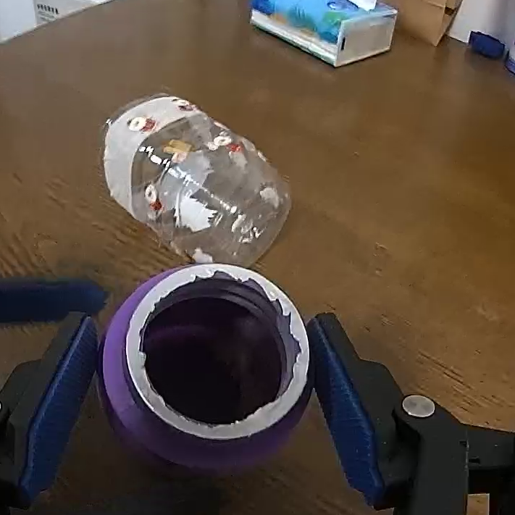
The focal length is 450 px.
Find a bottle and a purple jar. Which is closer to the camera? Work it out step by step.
Bottle: pixel (190, 177), depth ~ 20.8 cm
Purple jar: pixel (206, 353), depth ~ 13.8 cm
Compare the depths: 13.8 < 20.8
Closer: purple jar
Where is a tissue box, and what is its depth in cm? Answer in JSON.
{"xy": [302, 14], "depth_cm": 41.7}
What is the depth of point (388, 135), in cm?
33.5
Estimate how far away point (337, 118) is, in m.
0.35
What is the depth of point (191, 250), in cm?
22.2
